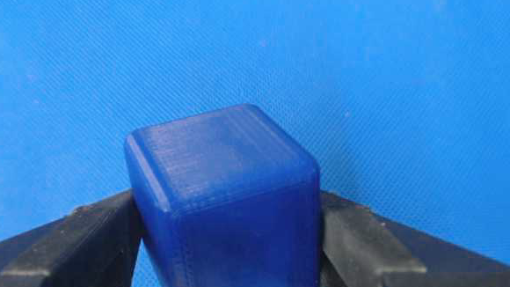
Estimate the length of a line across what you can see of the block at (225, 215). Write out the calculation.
True span ≈ 3.9 cm
Edge pixels: (148, 234), (320, 192)
Span in the image = √((320 - 148)² + (234 - 192)²) = 177 px
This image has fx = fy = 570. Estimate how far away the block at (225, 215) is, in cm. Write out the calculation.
Distance = focal length · true span / span in the image = 570 · 3.9 / 177 = 12.6 cm
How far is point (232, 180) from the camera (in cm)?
11.8
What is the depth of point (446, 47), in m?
0.200
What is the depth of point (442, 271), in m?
0.090
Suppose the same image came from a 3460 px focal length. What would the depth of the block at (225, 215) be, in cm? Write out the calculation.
Distance = focal length · true span / span in the image = 3460 · 3.9 / 177 = 76.2 cm
